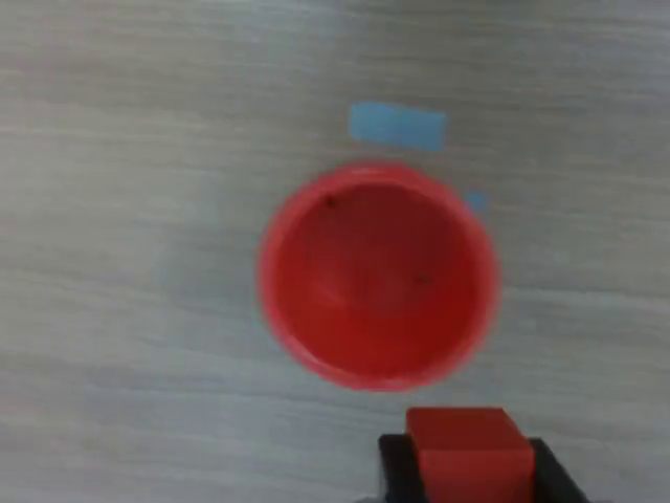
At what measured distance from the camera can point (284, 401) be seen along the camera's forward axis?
0.356 metres

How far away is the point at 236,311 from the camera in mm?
341

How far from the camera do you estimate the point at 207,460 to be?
37.1cm

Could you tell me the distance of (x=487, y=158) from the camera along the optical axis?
30.8 centimetres

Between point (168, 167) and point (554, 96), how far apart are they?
18.8cm

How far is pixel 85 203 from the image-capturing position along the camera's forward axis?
0.328 metres

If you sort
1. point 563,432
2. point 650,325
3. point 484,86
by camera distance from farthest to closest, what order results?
point 563,432, point 650,325, point 484,86

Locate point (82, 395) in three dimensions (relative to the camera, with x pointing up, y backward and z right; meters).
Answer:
(-0.080, -0.363, -0.141)

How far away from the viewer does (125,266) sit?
337 mm

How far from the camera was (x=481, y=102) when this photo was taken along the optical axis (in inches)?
11.82

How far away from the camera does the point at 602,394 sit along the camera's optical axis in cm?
34.1

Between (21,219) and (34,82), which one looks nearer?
(34,82)

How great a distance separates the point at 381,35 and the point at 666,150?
0.470 ft

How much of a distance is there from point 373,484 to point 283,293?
158 millimetres

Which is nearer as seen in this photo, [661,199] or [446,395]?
[661,199]

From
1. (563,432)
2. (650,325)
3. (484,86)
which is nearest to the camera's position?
(484,86)

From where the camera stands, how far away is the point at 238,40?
0.982ft

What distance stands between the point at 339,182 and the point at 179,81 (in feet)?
0.375

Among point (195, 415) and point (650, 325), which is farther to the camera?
point (195, 415)

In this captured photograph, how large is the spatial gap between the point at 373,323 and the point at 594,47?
6.40 inches

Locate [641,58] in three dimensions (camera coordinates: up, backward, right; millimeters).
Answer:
(88, -291, 138)

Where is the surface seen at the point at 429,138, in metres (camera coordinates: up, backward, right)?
(0.055, -0.306, 0.046)

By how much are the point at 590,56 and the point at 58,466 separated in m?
0.361
